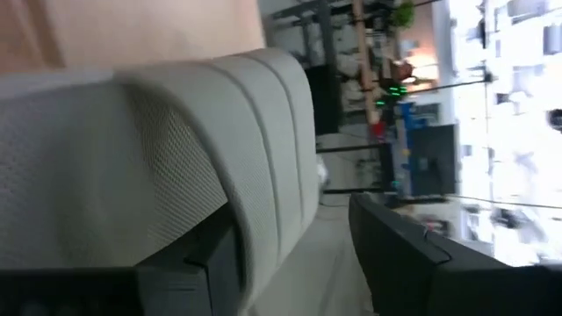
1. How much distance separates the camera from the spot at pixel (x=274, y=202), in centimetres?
Approximately 11.0 cm.
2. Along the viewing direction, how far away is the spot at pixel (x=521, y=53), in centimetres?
The spot at pixel (x=521, y=53) sits about 359.6 cm away.
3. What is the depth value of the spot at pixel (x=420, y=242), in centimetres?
That's 6.9 cm.
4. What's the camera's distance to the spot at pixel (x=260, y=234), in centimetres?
That's 9.9 cm.
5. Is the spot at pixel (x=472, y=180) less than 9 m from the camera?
Yes
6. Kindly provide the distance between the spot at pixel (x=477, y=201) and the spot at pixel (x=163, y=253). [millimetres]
It comes to 5104 mm.
